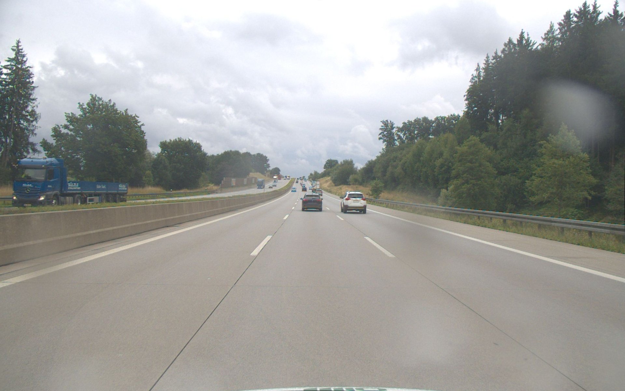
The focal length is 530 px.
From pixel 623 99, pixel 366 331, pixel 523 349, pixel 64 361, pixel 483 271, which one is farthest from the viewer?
pixel 623 99

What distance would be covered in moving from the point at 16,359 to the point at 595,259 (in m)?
12.9

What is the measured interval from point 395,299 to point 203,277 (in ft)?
12.0

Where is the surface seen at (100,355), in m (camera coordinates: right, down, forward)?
(-2.02, 1.45, 4.90)

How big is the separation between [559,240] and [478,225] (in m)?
8.39

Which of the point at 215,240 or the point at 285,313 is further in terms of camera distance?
the point at 215,240

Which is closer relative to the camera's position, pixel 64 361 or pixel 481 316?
pixel 64 361

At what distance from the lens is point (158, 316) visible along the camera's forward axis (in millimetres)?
6475

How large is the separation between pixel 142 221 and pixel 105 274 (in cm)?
1061

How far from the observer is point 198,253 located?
13.2 m

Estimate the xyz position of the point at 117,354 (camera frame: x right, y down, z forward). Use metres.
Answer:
(-1.87, 1.45, 4.92)

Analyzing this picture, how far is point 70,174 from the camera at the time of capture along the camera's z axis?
39.5 metres

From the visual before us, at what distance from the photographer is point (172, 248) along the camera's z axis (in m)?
14.2

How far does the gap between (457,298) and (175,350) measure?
446 cm

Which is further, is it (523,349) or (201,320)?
(201,320)

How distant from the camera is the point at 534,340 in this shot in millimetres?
5705

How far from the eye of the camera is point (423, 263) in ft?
39.4

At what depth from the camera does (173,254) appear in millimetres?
12946

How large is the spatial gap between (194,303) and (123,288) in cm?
169

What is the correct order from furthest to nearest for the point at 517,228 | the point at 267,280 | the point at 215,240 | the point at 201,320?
the point at 517,228 → the point at 215,240 → the point at 267,280 → the point at 201,320

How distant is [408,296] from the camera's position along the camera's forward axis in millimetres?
7965

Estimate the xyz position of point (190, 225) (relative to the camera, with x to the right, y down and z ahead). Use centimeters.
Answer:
(-583, 144, 2417)

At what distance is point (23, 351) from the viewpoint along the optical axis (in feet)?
16.4
